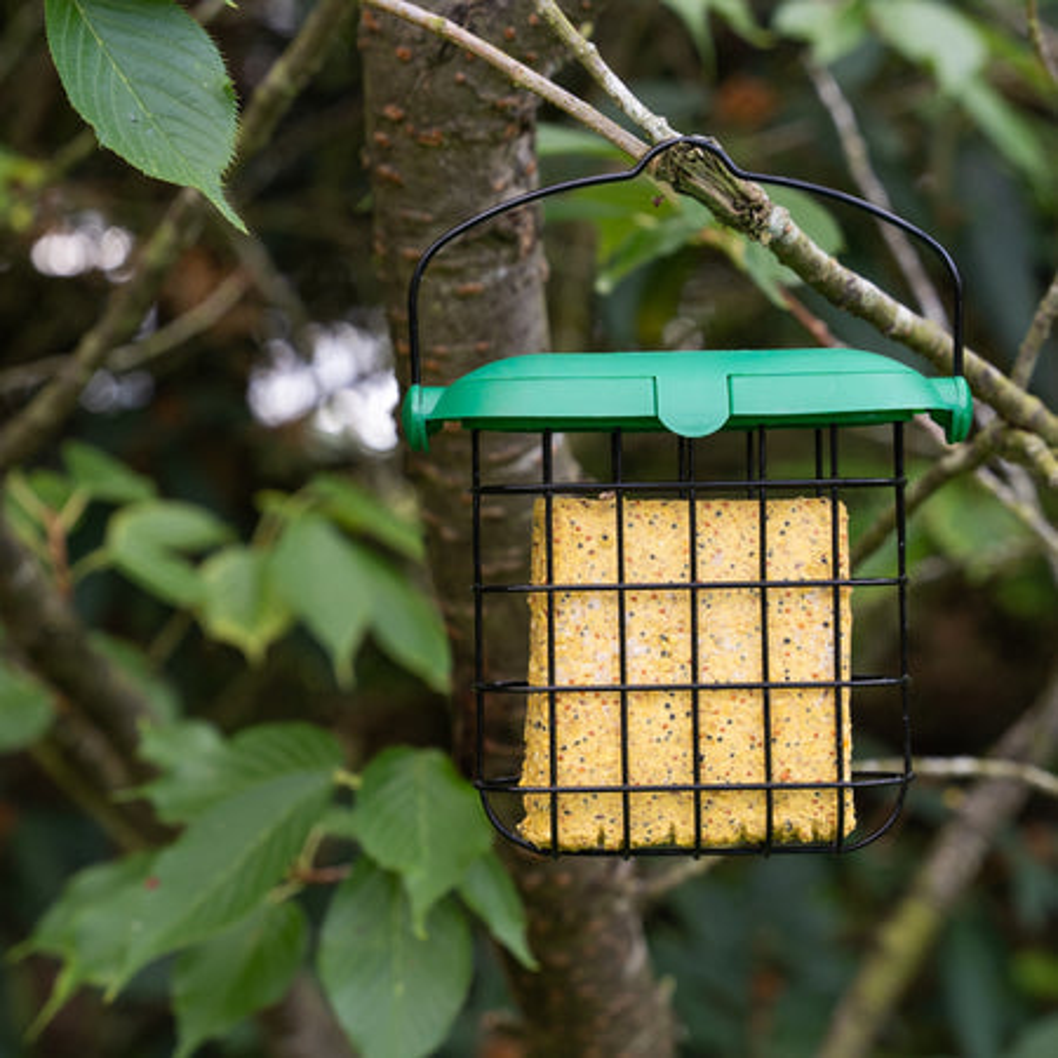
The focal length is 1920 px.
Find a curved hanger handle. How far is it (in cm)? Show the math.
Pixel: (732, 170)
Edges: (440, 236), (953, 259)
Size in pixels = √((953 − 440)² + (259 − 236)²) = 514 px
Physical size ≈ 15.8 cm
Depth = focal length × physical size ÷ size in pixels = 1920 × 15.8 ÷ 514 = 59.0 cm
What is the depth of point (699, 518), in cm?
62.9
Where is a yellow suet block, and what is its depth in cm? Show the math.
Pixel: (671, 664)
Edges: (661, 842), (713, 504)
Size in pixels = √((713 − 661)² + (842 − 504)²) = 342 px
Physical size ≈ 11.0 cm
Depth = focal length × physical size ÷ size in pixels = 1920 × 11.0 ÷ 342 = 61.8 cm
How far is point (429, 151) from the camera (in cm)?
68.2
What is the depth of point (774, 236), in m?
0.583
